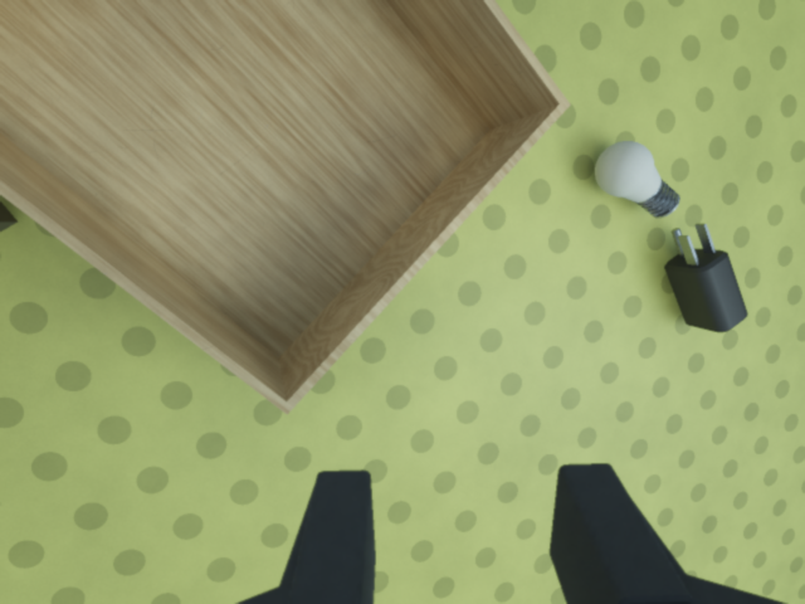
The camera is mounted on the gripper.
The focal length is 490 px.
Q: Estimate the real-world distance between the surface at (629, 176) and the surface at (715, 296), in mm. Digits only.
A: 87
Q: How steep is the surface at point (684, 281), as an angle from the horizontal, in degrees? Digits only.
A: 90
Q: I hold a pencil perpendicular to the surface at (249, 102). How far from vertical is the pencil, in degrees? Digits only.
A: 0
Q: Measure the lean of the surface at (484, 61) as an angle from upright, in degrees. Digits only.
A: 0
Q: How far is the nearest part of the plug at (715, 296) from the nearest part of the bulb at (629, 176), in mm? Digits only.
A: 15
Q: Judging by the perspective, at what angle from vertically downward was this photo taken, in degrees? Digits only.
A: 19
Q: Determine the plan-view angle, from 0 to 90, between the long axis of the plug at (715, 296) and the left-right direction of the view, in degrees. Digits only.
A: 60
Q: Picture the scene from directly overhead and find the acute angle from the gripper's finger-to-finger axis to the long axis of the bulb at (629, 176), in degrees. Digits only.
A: 34
